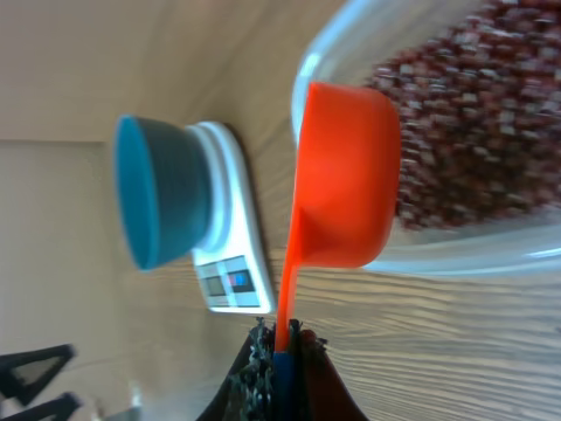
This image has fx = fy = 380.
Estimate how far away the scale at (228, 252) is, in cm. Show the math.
True size ≈ 21.0 cm
Edge pixels: (201, 123), (240, 312)
Size in the image = √((240 − 201)² + (312 − 123)²) = 193 px
Distance from the camera = focal length × true size / size in the image = 380 × 21.0 / 193 = 41.3 cm
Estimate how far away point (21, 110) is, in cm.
79.7
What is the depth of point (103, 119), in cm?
92.3
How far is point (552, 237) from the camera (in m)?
0.112
